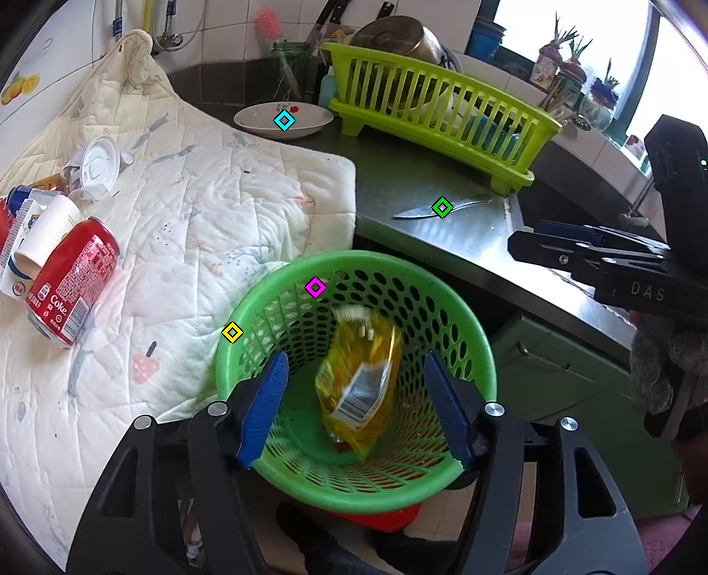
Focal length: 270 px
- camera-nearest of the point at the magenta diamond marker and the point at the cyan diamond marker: point at the magenta diamond marker
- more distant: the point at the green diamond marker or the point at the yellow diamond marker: point at the green diamond marker
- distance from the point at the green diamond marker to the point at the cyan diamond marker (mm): 361
